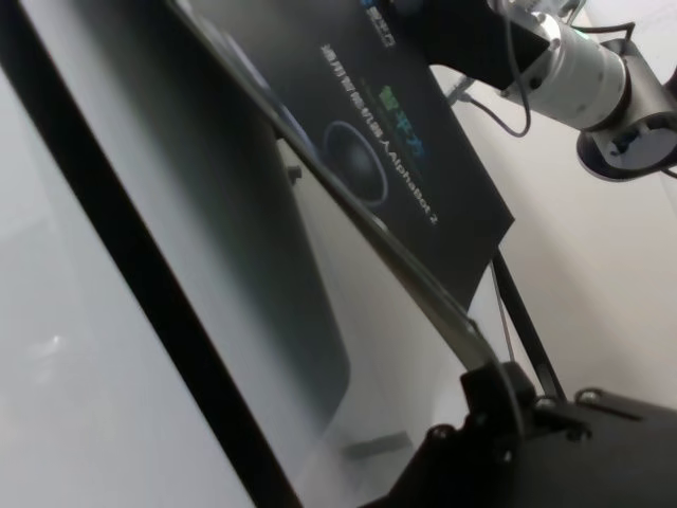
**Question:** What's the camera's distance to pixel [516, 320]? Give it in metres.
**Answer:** Depth: 1.34 m.

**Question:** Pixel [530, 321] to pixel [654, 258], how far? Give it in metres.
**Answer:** About 0.28 m.

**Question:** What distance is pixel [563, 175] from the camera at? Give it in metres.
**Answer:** Looks like 1.35 m.

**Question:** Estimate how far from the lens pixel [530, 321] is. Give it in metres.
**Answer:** Maybe 1.34 m.

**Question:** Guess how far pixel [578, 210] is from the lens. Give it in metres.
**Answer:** 1.35 m or so.

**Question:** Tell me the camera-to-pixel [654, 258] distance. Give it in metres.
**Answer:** 1.32 m or so.

